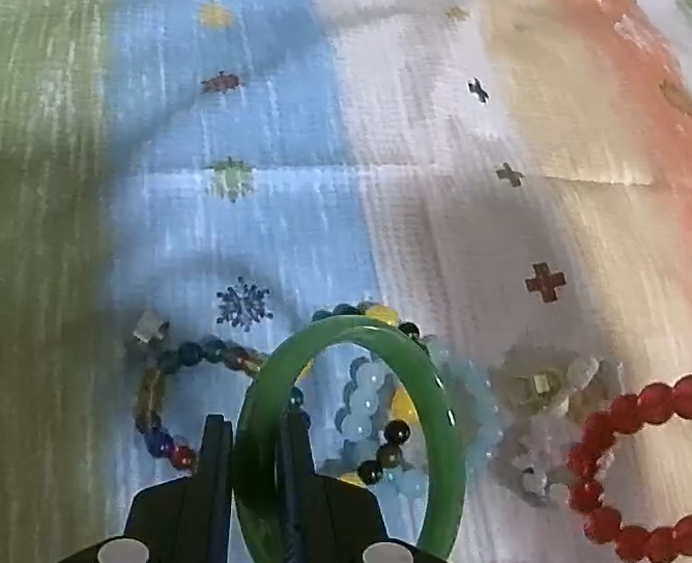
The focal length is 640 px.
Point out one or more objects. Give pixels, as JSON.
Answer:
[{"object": "whitish bracelet", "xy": [548, 386]}, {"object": "pale blue bead bracelet", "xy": [476, 396]}, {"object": "multicolour bead bracelet", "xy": [155, 393]}]

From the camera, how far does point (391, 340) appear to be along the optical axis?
150mm

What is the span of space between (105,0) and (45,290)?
0.566 feet

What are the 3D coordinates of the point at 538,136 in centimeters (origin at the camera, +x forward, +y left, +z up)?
(34.0, -10.9, 8.0)

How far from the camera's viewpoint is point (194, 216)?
26.3cm

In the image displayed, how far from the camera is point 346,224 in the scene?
0.920ft

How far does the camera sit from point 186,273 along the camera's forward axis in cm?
25.2

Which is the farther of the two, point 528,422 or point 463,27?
point 463,27

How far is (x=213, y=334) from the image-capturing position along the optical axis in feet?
0.81

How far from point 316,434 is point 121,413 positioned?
74 mm

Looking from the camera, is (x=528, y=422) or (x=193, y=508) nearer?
(x=193, y=508)

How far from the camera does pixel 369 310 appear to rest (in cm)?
26.0

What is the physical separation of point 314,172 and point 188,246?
0.07m

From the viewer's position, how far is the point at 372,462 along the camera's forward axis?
0.23 m

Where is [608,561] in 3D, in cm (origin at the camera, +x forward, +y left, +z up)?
(24.6, -12.0, -12.1)

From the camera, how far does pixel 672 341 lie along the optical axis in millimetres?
310

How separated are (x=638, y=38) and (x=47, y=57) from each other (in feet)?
1.37

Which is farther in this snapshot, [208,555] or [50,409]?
[50,409]
